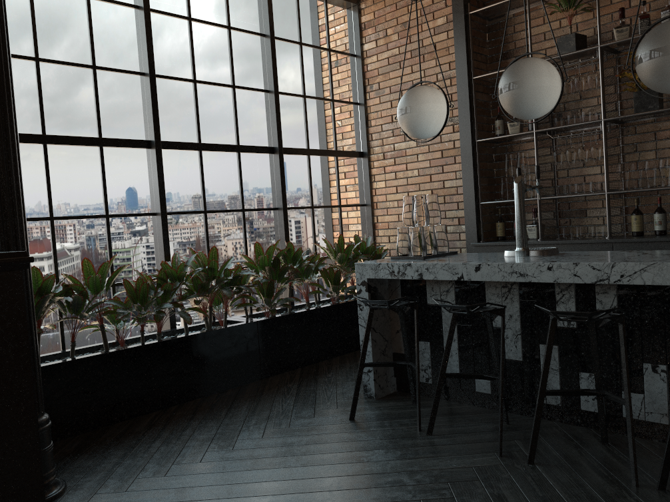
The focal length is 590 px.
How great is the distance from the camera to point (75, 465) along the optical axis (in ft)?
10.2

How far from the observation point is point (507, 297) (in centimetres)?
336

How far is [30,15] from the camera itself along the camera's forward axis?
396 centimetres

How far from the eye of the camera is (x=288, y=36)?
5.59 meters

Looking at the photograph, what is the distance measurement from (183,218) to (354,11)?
119 inches

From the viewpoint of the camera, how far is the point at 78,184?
417 cm

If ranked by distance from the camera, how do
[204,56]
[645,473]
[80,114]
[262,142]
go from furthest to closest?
1. [262,142]
2. [204,56]
3. [80,114]
4. [645,473]

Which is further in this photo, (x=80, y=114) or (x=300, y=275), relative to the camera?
(x=300, y=275)

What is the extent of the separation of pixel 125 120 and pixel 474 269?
2.83 m

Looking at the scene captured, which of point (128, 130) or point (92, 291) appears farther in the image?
point (128, 130)

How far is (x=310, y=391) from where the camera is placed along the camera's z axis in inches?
163

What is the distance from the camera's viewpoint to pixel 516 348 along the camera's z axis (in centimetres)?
335

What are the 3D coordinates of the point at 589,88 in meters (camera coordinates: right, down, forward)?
(2.05, -1.30, 4.74)

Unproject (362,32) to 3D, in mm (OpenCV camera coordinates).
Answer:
(290, -2288, 6189)

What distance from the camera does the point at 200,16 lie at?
16.1 ft

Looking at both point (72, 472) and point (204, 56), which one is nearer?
point (72, 472)

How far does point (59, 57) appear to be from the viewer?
4.09 meters

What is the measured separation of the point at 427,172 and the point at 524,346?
109 inches

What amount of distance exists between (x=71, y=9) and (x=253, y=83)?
1606mm

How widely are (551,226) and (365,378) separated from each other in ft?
8.24

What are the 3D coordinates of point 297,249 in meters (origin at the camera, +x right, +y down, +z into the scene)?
(-0.33, -0.01, 5.20)

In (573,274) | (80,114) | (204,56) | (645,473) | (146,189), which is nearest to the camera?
(645,473)

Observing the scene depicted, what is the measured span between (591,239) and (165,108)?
3523 mm
